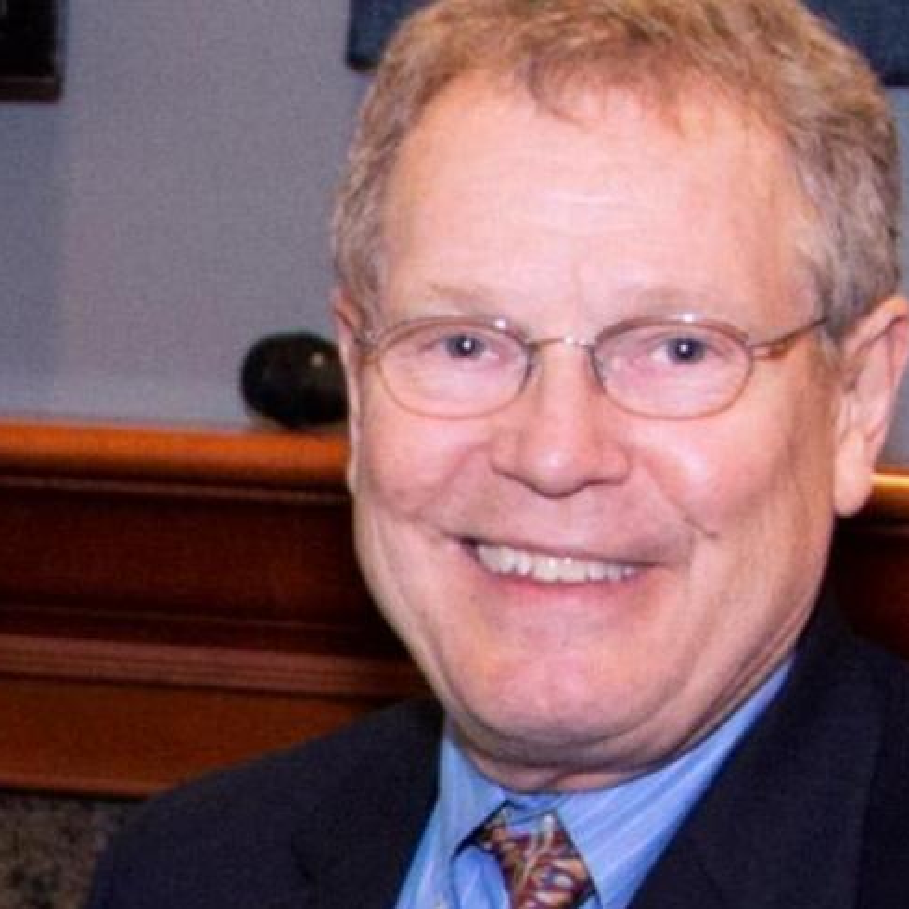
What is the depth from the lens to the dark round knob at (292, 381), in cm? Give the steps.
Edges: (237, 381), (345, 381)
Real span across the line of sight ≈ 8.8 cm
Span in the image = 345 - 237 = 108 px
Focal length ≈ 3570 px
Depth = focal length × real span / span in the image = 3570 × 8.8 / 108 = 290.9 cm
